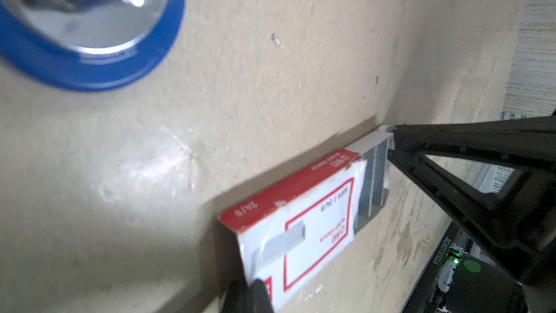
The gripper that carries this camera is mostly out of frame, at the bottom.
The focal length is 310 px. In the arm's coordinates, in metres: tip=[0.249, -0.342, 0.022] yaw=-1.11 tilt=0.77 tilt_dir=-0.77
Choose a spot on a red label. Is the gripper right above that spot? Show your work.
Red label: pixel (265, 203)
Where the gripper would land: (223, 282)
Gap right in the image ≈ 0.011 m
Gap up in the image ≈ 0.025 m
Image right, in the arm's axes = (cos(yaw), sin(yaw)) = (cos(-1.11), sin(-1.11)) = (0.445, -0.896)
Image up, in the arm's axes = (-sin(yaw), cos(yaw)) = (0.896, 0.445)
Move = gap right × image right + gap up × image up = 0.011 × (0.445, -0.896) + 0.025 × (0.896, 0.445) = (0.027, 0.001) m
Goal = tip + move = (0.249, -0.342) + (0.027, 0.001) = (0.276, -0.341) m
Length of the move = √(0.027² + 0.001²) = 0.027 m
Lined up (within 0.02 m)? 0.027 ≥ 0.02, so no
